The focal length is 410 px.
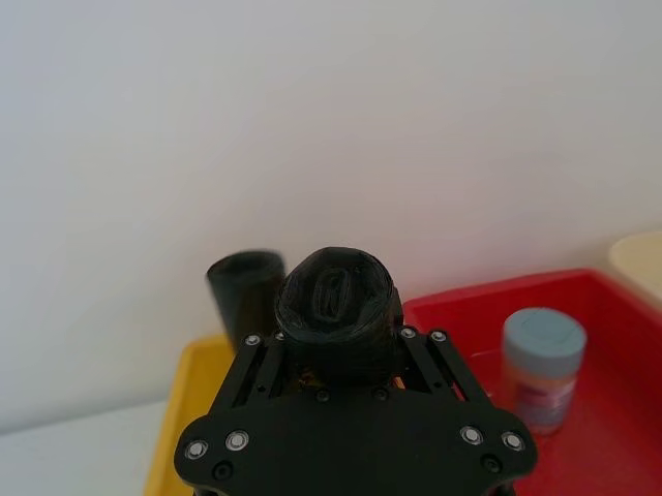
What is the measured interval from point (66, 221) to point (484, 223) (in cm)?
34.8

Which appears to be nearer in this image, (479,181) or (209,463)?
(209,463)

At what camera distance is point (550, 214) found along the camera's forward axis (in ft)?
1.23

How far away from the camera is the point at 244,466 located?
0.10m

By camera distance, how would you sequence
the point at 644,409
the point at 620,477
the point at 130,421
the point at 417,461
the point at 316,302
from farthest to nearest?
the point at 130,421 → the point at 644,409 → the point at 620,477 → the point at 316,302 → the point at 417,461

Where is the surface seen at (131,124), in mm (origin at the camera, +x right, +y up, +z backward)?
(-141, 89, -289)

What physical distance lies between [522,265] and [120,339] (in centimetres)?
38.6

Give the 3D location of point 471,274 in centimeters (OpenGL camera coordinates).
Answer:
(13.5, -2.4, -38.8)

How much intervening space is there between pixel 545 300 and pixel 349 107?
24.9 cm

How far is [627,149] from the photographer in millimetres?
357

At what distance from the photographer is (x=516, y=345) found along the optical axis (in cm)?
28.3

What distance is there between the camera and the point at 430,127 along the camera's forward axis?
0.32 metres

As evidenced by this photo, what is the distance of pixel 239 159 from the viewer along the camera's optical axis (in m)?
0.31

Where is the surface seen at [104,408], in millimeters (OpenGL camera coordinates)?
(-225, -160, -403)

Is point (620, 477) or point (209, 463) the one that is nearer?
point (209, 463)

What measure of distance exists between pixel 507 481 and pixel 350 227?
0.867ft

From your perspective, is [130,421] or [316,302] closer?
[316,302]

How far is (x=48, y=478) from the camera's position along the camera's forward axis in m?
0.34

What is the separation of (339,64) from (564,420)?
1.032 feet

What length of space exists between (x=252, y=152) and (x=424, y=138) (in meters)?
0.13

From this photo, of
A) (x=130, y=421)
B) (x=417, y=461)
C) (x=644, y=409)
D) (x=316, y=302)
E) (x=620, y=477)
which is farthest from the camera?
(x=130, y=421)

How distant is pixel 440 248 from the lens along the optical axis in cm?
36.9

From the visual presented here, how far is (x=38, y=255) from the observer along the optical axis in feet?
1.06
